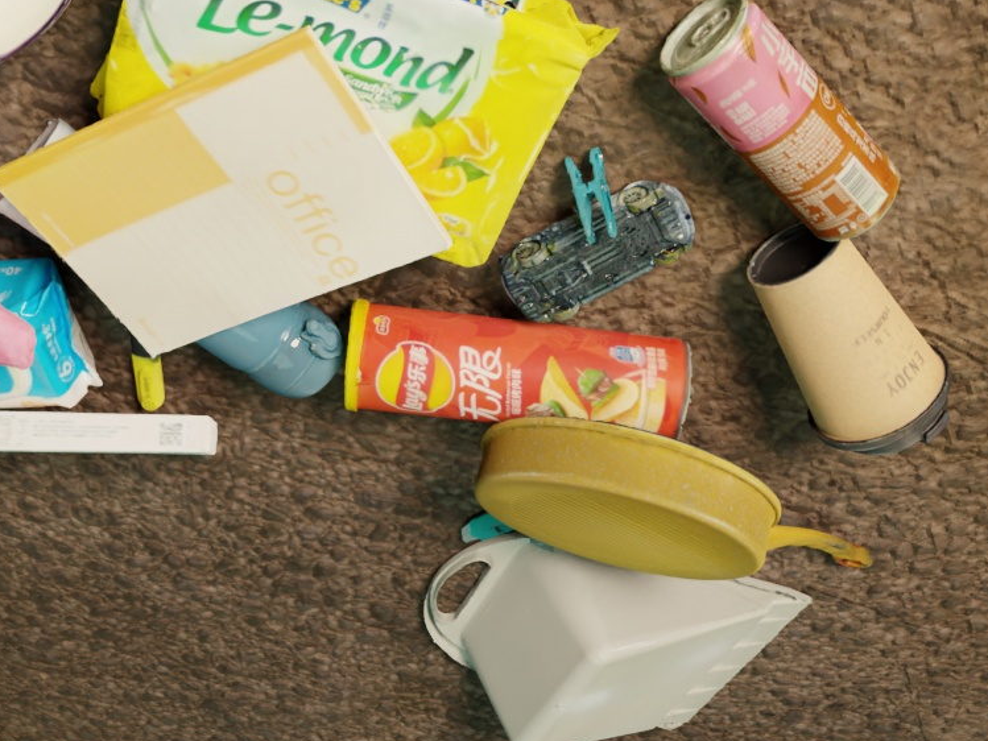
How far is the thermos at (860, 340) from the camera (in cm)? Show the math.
Edge pixels: (793, 225), (894, 454)
Physical size across the line of sight ≈ 15.3 cm
Apparent size = √((894 − 793)² + (454 − 225)²) = 250 px
Focal length ≈ 1210 px
Distance = focal length × physical size / apparent size = 1210 × 15.3 / 250 = 74.1 cm
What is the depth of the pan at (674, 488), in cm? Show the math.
Edge pixels: (480, 463), (872, 561)
Physical size across the line of sight ≈ 27.7 cm
Apparent size = √((872 − 480)² + (561 − 463)²) = 404 px
Distance = focal length × physical size / apparent size = 1210 × 27.7 / 404 = 83.0 cm
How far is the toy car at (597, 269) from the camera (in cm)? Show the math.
Edge pixels: (509, 297), (688, 205)
Physical size across the line of sight ≈ 12.1 cm
Apparent size = √((688 − 509)² + (297 − 205)²) = 201 px
Distance = focal length × physical size / apparent size = 1210 × 12.1 / 201 = 72.8 cm
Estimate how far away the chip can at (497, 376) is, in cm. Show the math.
Edge pixels: (345, 355), (692, 387)
Physical size across the line of sight ≈ 22.3 cm
Apparent size = √((692 − 345)² + (387 − 355)²) = 348 px
Distance = focal length × physical size / apparent size = 1210 × 22.3 / 348 = 77.5 cm
